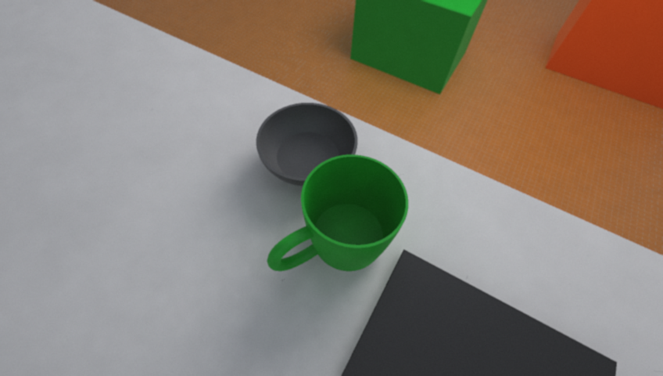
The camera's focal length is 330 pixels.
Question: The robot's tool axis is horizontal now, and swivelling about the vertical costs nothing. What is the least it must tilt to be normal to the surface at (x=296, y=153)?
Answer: Approximately 90 degrees.

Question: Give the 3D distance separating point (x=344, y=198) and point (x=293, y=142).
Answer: Approximately 89 mm.

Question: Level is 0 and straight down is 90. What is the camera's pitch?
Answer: Approximately 58 degrees.

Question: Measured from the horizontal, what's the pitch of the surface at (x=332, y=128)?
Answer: Approximately 54 degrees.

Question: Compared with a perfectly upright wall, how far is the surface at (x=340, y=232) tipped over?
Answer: Approximately 90 degrees.

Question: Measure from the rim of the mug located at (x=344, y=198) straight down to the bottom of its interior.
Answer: Approximately 65 mm.

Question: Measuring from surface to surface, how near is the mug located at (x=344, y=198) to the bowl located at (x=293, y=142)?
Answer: Approximately 10 mm.

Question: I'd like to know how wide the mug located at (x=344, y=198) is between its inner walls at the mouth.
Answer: Approximately 75 mm.

